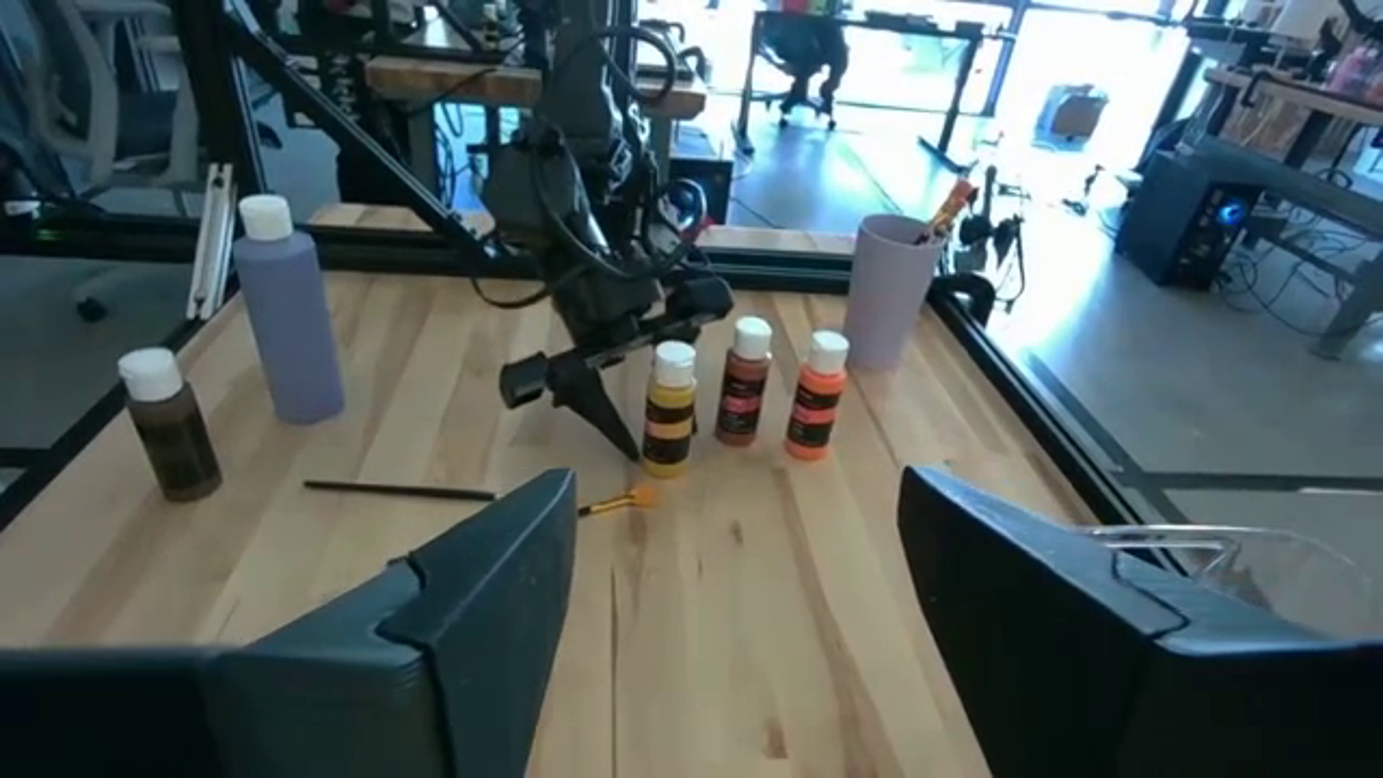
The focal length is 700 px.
Check which of the purple cup seen at (895, 262) and the yellow bottle seen at (670, 409) is farther from the camera.
Answer:
purple cup
Tell me how long the purple bottle seen at (275, 251) is, end to end. (Unit: m) Leave out the unit.
Answer:
0.166
I'm wondering whether the purple cup seen at (895, 262) is less wide than 0.12 meters.
Answer:
Yes.
Estimate the camera's range to the orange bottle seen at (824, 374). (Unit: m) Leave out the unit.
Answer:
0.506
How long is the purple cup seen at (895, 262) from one end to the other (m)? Leave out the unit.
Answer:
0.140
